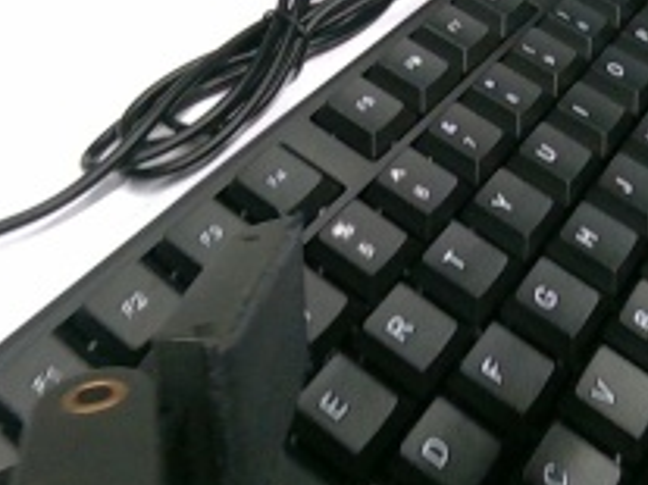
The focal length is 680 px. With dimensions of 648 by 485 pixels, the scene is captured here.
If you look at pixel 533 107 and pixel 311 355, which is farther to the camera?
pixel 533 107

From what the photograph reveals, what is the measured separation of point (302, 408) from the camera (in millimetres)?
119

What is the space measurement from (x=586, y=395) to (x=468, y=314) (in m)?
0.03

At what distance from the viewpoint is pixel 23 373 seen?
0.12m

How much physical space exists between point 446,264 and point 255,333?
0.222ft

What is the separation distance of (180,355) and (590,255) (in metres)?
0.10

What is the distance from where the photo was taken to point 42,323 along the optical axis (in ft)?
0.42

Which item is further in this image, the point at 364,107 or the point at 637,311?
the point at 364,107

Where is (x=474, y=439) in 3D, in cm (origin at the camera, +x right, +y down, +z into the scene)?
(2.6, 3.4, 11.6)

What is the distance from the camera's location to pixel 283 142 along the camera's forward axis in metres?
0.15

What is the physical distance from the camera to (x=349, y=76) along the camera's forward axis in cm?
16.7

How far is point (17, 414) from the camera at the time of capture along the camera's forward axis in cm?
11.8

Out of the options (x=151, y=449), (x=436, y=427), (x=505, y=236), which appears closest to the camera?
(x=151, y=449)

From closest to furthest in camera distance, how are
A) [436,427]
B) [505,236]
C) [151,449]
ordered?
[151,449] → [436,427] → [505,236]

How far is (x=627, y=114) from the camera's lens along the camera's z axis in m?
0.16

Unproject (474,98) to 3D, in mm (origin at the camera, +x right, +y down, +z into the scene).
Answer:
(37, -35, 162)

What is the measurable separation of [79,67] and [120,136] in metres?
0.03

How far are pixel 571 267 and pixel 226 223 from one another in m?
0.07

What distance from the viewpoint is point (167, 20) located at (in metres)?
0.21

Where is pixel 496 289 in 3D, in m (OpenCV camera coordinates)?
(0.035, 0.009, 0.134)

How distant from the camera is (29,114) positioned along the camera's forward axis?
0.18m

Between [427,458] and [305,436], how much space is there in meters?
0.02

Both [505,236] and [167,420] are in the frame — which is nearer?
[167,420]
